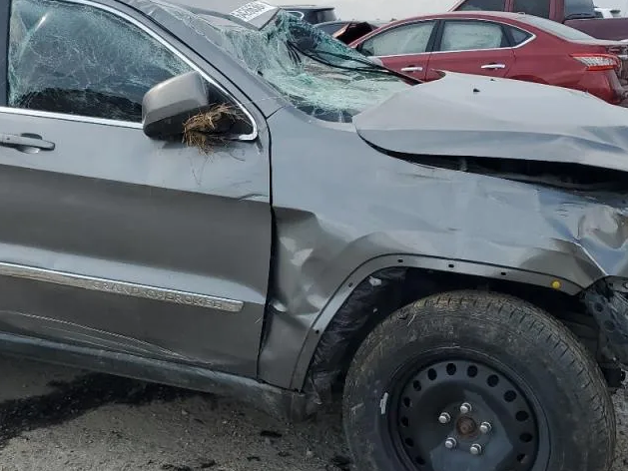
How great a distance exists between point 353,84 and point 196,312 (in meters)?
1.28

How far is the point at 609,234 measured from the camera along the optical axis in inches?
122

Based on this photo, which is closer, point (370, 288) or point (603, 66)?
point (370, 288)

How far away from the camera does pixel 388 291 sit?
136 inches

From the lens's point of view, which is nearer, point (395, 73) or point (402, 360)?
point (402, 360)

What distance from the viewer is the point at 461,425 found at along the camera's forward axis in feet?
10.7

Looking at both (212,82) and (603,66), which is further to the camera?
(603,66)

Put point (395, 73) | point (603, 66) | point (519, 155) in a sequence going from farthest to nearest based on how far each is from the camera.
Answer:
1. point (603, 66)
2. point (395, 73)
3. point (519, 155)

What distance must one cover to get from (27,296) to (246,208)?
990 millimetres

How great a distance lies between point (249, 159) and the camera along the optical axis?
3.35 m

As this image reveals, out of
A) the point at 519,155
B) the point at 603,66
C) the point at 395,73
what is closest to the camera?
the point at 519,155

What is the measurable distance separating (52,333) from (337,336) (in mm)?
1136

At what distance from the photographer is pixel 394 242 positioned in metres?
3.20

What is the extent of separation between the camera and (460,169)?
322cm

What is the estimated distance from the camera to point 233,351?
3.48 meters

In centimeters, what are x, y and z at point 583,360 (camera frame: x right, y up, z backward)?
(82, -38, -311)

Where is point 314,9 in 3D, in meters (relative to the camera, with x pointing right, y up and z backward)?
(-0.01, 4.09, -17.90)

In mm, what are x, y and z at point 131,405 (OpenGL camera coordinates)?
(-807, -752, -4317)

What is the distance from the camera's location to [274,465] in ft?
12.7

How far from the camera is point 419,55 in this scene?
11.3 meters

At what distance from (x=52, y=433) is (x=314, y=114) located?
5.75ft

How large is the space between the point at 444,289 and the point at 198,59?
1.18 meters

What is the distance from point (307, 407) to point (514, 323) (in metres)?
0.80
